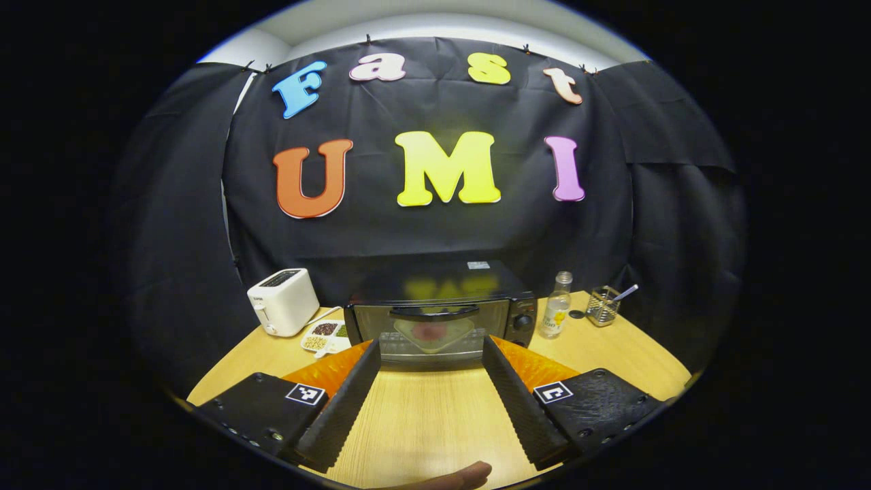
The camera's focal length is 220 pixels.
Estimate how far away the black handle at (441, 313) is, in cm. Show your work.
Actual span ≈ 13.2 cm
Edges: (389, 315), (477, 312)
Span in pixels = √((477 − 389)² + (315 − 312)²) = 88 px
Depth = focal length × actual span / span in pixels = 220 × 13.2 / 88 = 33.0 cm
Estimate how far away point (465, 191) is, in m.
0.643
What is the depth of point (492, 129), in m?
0.614
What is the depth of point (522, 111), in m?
0.592
